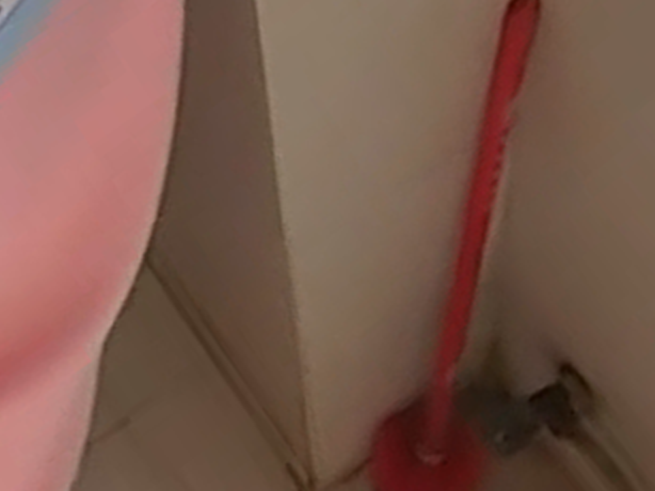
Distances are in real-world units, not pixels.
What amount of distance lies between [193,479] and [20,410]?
912 millimetres

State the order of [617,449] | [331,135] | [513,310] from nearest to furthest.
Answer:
1. [331,135]
2. [617,449]
3. [513,310]

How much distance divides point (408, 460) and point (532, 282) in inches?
7.79

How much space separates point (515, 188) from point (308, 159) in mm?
174

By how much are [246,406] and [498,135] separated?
0.375 meters

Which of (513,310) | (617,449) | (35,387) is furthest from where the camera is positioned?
(513,310)

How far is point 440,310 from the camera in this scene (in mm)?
1130

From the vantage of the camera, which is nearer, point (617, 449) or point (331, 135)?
point (331, 135)

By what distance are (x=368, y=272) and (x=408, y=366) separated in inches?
5.66

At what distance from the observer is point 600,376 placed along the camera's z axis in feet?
3.498

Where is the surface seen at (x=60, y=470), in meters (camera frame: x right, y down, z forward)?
(-0.069, 0.058, 0.387)

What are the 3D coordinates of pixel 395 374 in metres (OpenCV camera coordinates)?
(0.053, 0.101, 1.170)

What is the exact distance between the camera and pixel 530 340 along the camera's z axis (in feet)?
3.920

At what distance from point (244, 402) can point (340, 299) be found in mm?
225

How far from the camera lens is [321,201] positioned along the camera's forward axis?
981 millimetres

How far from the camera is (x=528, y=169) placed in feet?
3.344

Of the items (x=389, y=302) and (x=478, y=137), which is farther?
(x=389, y=302)

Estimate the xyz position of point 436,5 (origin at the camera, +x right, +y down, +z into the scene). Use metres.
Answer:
(0.065, -0.143, 0.890)

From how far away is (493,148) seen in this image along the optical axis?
3.296ft

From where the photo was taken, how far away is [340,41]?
891 millimetres

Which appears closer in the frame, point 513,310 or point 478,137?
point 478,137

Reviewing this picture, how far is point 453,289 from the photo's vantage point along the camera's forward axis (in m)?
1.113

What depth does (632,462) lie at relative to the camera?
107.7 centimetres
